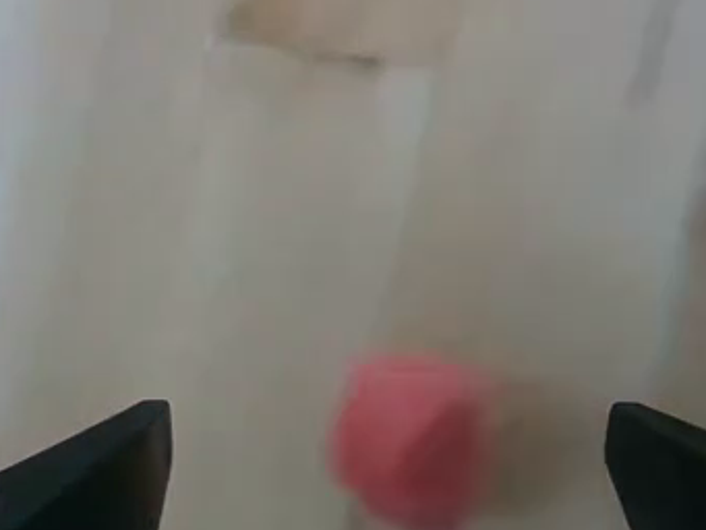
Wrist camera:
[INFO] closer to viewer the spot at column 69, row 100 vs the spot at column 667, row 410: the spot at column 667, row 410
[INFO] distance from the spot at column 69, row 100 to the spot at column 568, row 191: 4 inches
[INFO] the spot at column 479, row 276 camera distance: 6 inches
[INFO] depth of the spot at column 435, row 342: 6 inches
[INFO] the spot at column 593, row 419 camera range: 5 inches
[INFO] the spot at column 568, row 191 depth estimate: 5 inches
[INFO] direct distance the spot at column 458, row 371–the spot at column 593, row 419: 1 inch
